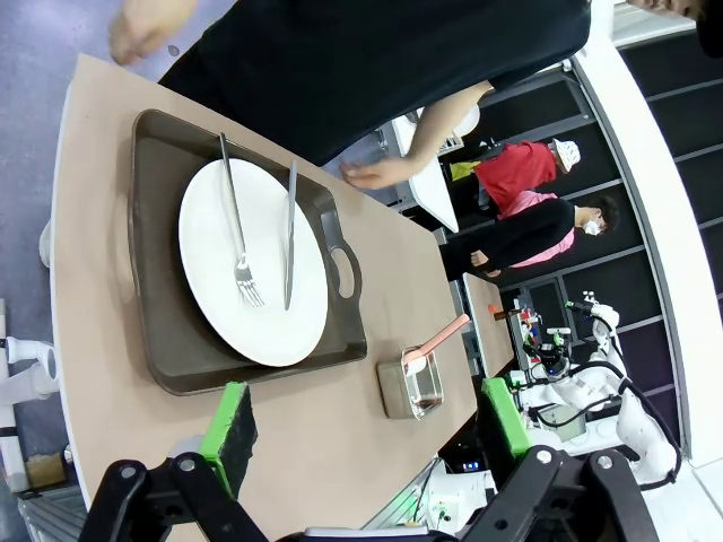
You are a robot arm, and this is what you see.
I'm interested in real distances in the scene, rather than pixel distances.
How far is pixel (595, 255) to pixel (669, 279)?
Pixel (595, 255) and pixel (669, 279) sit about 882 mm from each other.
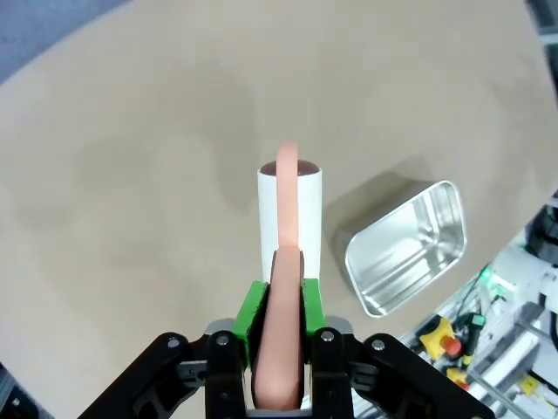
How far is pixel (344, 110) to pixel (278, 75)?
Pixel (344, 110) and pixel (278, 75) sit about 92 mm from each other.
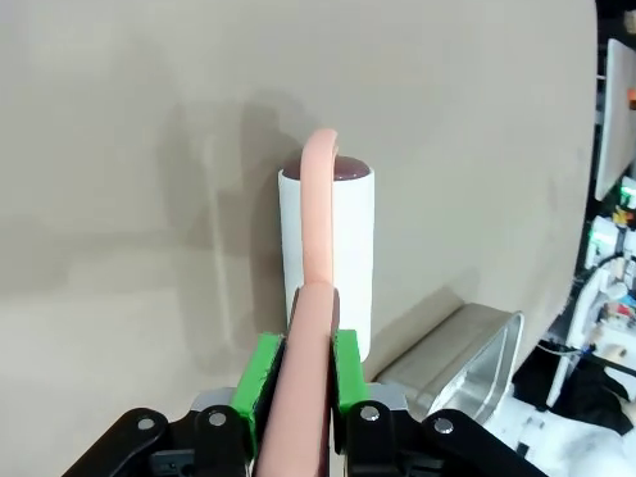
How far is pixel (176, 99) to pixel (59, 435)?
Pixel (176, 99) and pixel (59, 435) sit about 152 mm from each other.
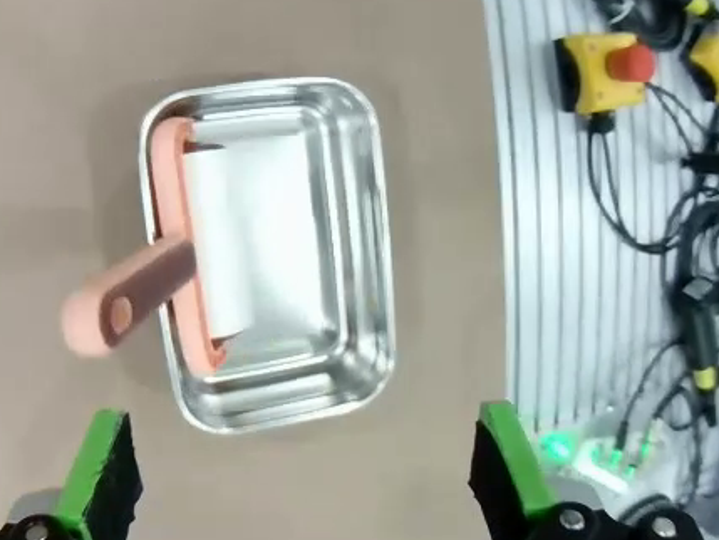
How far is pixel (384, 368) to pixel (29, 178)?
Pixel (384, 368) and pixel (29, 178) sit about 230 mm from each other.
